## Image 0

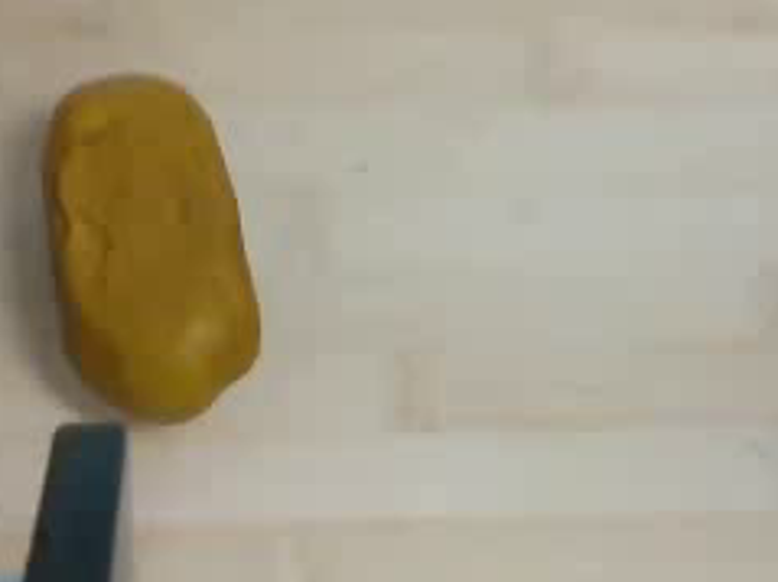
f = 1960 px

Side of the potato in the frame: left.
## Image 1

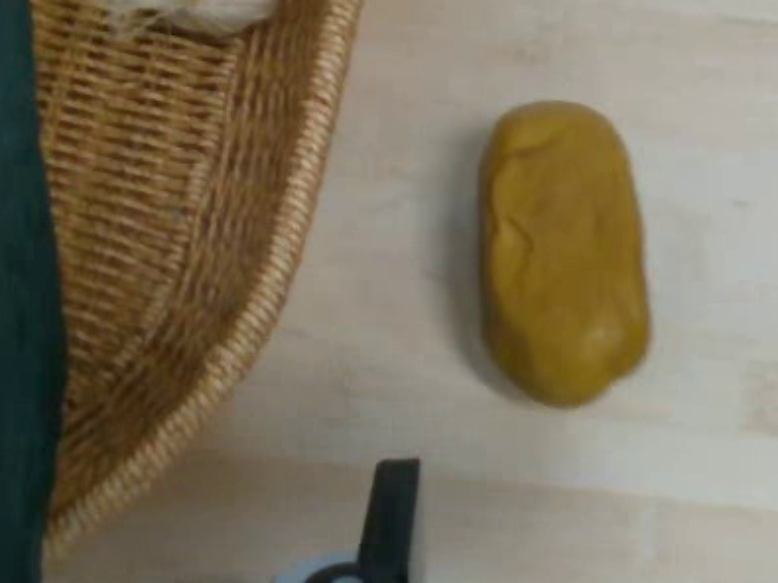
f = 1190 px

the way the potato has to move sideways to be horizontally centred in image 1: left.
